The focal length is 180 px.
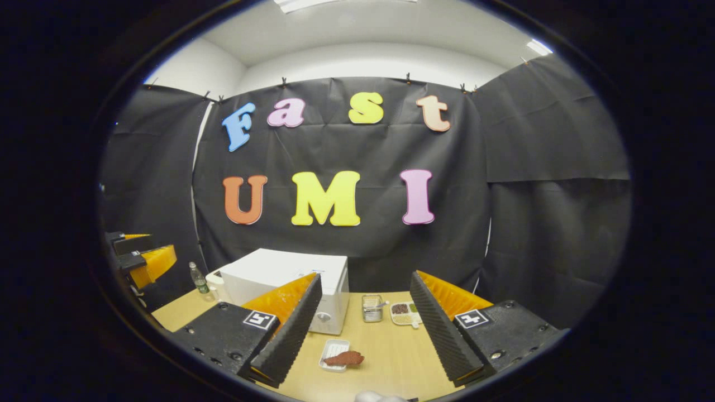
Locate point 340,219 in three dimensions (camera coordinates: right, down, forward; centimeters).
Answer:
(-9.8, 8.0, 91.1)

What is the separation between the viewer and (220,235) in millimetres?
861

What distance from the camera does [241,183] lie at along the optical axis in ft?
2.848

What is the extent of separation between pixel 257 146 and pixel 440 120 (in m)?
1.062

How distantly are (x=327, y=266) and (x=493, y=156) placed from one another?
1.016 metres

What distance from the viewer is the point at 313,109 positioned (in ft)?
2.834

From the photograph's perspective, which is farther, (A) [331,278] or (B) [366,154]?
(B) [366,154]

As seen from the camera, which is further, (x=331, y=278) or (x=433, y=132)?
(x=433, y=132)

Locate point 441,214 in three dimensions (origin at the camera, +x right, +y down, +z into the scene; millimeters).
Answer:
(420, 51, 857)

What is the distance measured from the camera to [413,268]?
0.872 m

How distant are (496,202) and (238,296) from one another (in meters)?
1.265

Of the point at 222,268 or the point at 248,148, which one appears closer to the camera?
the point at 222,268

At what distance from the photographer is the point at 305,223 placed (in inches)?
35.93

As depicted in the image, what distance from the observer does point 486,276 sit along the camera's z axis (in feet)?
2.527

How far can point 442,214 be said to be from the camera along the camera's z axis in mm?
857

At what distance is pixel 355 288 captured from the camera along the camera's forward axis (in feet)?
2.945

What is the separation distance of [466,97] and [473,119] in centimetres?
22.4

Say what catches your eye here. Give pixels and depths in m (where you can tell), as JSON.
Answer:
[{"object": "small white tray", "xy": [333, 353]}, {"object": "small wire basket", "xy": [371, 308]}, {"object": "white container", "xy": [215, 285]}, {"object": "wooden table", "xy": [385, 357]}, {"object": "microwave oven", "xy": [261, 271], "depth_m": 0.503}]
